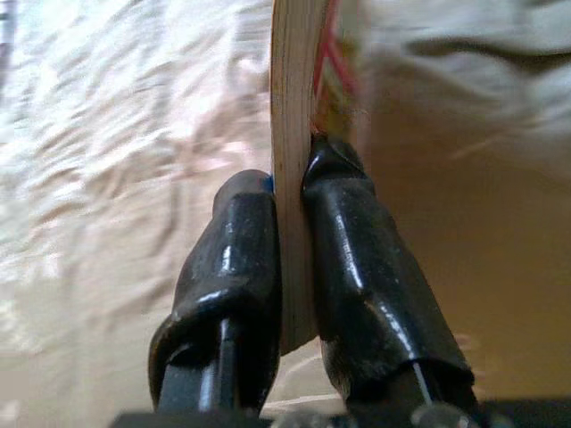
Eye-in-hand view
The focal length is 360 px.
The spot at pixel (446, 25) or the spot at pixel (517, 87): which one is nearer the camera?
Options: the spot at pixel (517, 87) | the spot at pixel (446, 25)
the spot at pixel (517, 87)
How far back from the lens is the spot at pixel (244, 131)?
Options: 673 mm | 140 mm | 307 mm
307 mm
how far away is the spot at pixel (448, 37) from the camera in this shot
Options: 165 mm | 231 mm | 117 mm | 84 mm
231 mm
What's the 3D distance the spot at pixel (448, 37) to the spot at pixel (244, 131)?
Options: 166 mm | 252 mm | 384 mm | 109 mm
166 mm
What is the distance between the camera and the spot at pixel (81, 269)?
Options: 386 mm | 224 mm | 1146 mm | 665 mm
386 mm
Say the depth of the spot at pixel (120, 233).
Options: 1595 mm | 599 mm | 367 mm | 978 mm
367 mm
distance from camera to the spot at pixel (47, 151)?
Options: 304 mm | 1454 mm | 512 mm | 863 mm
512 mm
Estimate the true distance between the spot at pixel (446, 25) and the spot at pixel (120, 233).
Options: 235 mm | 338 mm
338 mm
